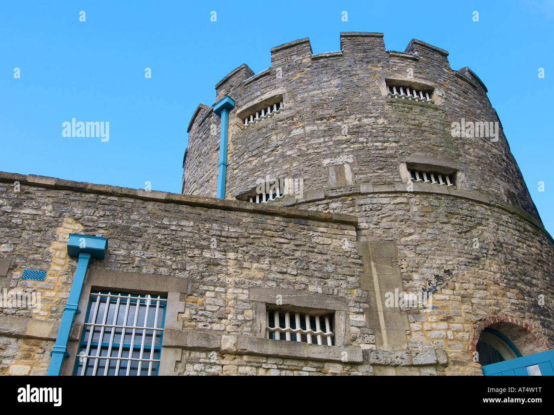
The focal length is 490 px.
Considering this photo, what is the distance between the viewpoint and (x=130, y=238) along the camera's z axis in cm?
664

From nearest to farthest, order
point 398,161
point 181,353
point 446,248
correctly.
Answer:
point 181,353
point 446,248
point 398,161

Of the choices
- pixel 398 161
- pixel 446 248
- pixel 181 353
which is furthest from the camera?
pixel 398 161

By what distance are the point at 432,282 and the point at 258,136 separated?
16.0 ft

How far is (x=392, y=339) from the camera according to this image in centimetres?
646

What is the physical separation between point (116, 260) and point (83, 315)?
0.82 meters

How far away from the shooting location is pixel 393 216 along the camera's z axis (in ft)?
26.0

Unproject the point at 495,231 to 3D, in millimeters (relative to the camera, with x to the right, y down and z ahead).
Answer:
(3604, 403, 8075)

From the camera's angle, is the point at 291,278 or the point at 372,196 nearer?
the point at 291,278

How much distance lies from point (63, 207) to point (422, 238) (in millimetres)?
5261

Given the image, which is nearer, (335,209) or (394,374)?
(394,374)

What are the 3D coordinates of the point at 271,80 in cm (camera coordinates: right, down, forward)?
(-13, -285, 1099)

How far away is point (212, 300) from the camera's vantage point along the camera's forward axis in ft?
20.7

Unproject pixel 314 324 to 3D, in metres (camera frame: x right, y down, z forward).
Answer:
(0.50, 1.56, 6.55)

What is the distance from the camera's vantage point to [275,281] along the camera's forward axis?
6.65m

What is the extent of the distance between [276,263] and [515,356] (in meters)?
3.72

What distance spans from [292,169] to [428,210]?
261 centimetres

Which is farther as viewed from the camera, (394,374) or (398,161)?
(398,161)

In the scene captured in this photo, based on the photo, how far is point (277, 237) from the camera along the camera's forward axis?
712 cm

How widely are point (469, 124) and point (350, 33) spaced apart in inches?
132

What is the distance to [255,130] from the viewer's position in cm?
1043

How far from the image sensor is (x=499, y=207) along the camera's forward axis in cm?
852

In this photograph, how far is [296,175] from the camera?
9092mm
